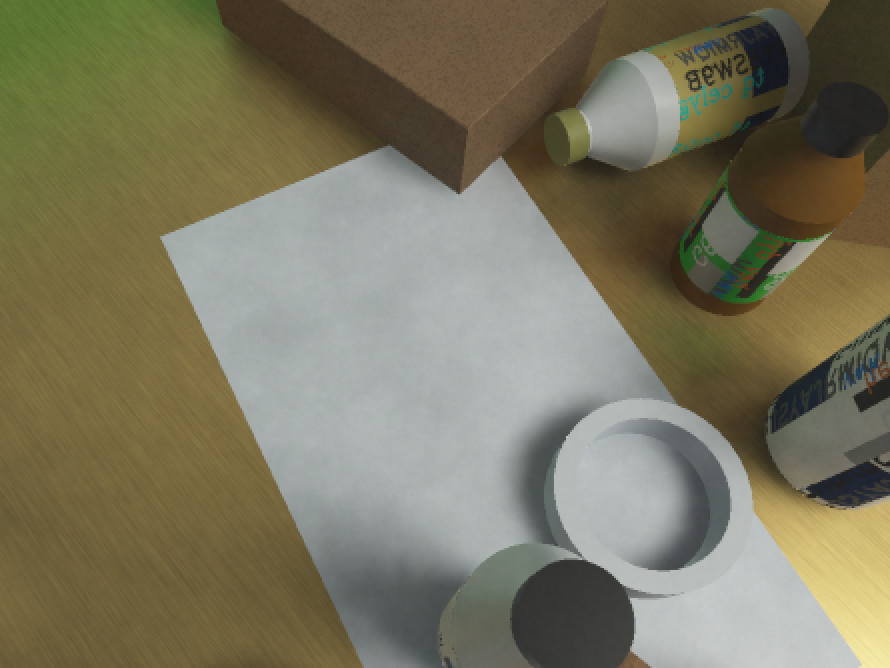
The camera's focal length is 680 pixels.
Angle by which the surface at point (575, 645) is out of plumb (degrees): 90°
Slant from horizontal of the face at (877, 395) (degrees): 90°
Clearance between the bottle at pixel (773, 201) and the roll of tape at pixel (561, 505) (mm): 77mm
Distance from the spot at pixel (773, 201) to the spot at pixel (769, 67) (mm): 130mm
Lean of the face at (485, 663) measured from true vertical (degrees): 24°
